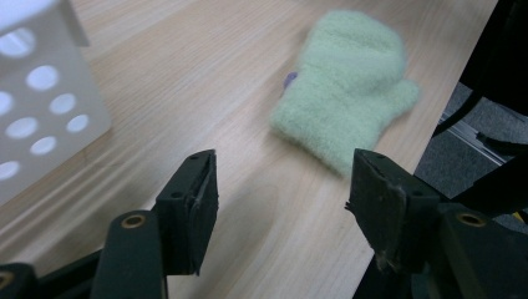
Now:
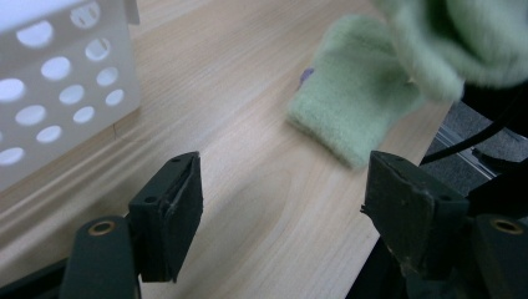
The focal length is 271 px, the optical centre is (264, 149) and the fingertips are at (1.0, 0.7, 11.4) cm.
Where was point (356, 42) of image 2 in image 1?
[343, 41]
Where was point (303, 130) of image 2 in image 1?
[288, 140]
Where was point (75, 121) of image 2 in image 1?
[35, 153]
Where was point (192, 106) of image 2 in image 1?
[168, 122]
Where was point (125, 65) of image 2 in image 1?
[83, 89]
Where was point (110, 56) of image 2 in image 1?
[61, 83]
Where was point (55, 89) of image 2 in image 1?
[1, 124]
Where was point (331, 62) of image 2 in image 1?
[316, 65]
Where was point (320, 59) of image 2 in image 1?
[304, 62]
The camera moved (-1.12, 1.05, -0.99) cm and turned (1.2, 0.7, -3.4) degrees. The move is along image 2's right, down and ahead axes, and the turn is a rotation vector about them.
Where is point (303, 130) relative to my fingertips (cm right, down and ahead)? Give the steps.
In image 1: (288, 140)
Lens distortion: small
Without the rotation = (288, 140) rotated by (-1.2, -0.7, 3.4) degrees = (285, 147)
Shift in x = 285 - 303 = -18 px
Pixels from centre = 285 - 264 = 21 px
Depth = (focal length * move right - pixels from centre * move ahead) / shift = (271 * (-1.12) - 21 * (-0.99)) / (-18) = (-303.52 - (-20.79)) / (-18) = -282.73 / (-18) = 15.7 cm
Right of the camera = (x - centre x) * depth / focal length = (303 - 264) * 15.7 / 271 = 2.3 cm
Down from the camera = (y - centre y) * depth / focal length = (130 - 149) * 15.7 / 271 = -1.1 cm
From the fingertips = (right, down, depth) - fingertips = (2.3, -1.1, 15.7) - (1.0, 0.7, 11.4) = (1.3, -1.8, 4.3) cm
Between the fingers? no
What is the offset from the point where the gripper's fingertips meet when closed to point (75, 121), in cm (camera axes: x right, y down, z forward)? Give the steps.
In image 1: (35, 153)
Lens distortion: small
Without the rotation = (35, 153) rotated by (-1.2, -0.7, 3.4) degrees = (29, 145)
Shift in x = 29 - 75 = -46 px
Pixels from centre = 29 - 264 = -235 px
Depth = (focal length * move right - pixels from centre * move ahead) / shift = (271 * (-1.12) - (-235) * (-0.99)) / (-46) = (-303.52 - 232.65) / (-46) = -536.17 / (-46) = 11.7 cm
Right of the camera = (x - centre x) * depth / focal length = (75 - 264) * 11.7 / 271 = -8.2 cm
Down from the camera = (y - centre y) * depth / focal length = (121 - 149) * 11.7 / 271 = -1.2 cm
From the fingertips = (right, down, depth) - fingertips = (-8.2, -1.2, 11.7) - (1.0, 0.7, 11.4) = (-9.2, -1.9, 0.3) cm
Between the fingers? no
